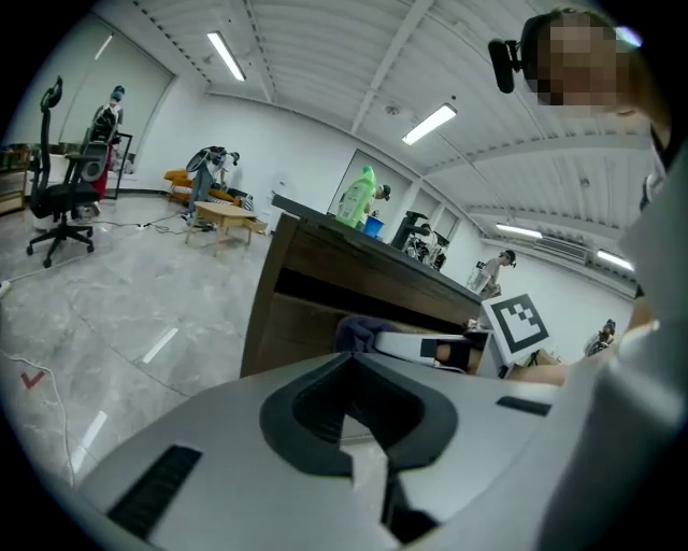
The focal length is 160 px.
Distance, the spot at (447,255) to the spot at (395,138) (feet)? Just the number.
11.1

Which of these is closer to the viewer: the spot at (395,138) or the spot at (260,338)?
spot at (260,338)

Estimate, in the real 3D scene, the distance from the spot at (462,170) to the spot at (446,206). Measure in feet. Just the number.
4.9

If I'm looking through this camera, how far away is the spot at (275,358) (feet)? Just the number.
0.7

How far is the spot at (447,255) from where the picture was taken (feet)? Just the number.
14.1

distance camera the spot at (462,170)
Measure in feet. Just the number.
8.4

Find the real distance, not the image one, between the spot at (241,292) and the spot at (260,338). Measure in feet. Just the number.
4.0

